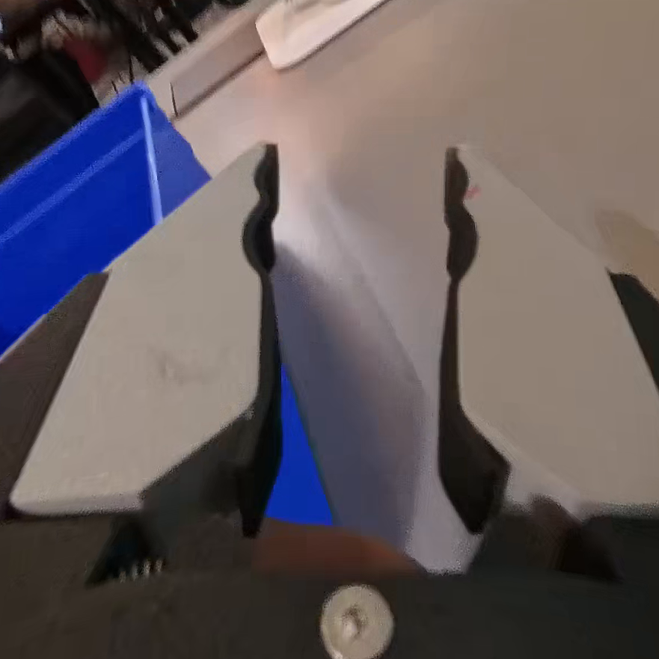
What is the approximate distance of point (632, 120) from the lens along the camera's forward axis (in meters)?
0.255

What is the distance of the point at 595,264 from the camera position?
0.093 meters

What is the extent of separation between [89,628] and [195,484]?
1.8 centimetres

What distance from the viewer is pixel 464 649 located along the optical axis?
54 mm

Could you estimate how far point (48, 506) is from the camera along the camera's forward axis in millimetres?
69

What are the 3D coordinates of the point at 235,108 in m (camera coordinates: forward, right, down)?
(0.513, -0.081, -0.203)

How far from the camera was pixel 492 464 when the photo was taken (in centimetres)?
7.3

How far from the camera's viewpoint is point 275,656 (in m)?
0.055

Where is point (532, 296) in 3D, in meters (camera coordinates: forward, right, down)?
(0.088, 0.030, -0.006)

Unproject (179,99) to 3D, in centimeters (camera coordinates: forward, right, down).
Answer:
(59.1, -15.1, -24.2)

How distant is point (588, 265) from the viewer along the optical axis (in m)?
0.093

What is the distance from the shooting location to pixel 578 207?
250mm

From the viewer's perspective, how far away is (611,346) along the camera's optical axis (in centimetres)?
8.1
